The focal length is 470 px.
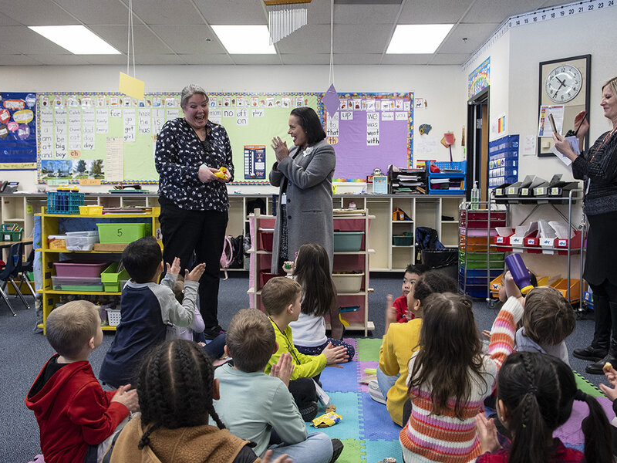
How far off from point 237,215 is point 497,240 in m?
3.42

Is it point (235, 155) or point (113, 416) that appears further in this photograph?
point (235, 155)

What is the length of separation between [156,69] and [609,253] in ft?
19.1

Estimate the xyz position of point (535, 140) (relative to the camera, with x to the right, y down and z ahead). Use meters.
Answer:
(2.16, -0.86, 4.44)

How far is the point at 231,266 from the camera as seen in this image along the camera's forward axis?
6.03 meters

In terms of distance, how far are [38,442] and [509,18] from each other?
16.4 ft

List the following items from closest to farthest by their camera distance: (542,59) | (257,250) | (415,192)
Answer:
(257,250) < (542,59) < (415,192)

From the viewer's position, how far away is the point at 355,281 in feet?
10.6

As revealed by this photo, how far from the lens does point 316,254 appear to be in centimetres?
259

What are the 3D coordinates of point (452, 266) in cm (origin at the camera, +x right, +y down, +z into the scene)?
(150, 37, 488)

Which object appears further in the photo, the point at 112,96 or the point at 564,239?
the point at 112,96

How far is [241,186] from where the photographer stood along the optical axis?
639cm

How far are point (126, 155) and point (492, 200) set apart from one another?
4.69 metres

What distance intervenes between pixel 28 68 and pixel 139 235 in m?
4.65

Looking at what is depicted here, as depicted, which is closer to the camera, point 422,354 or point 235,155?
point 422,354

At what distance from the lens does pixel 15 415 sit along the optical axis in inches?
83.0

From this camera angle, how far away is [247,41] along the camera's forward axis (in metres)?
5.45

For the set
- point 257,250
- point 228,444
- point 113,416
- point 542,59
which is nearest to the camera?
point 228,444

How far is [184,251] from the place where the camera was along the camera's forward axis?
282 centimetres

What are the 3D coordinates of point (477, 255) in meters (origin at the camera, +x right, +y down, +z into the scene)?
(1.63, 0.23, 4.49)

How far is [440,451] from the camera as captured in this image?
4.30ft

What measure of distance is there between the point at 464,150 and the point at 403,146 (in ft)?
2.57

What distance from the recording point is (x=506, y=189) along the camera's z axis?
13.4ft
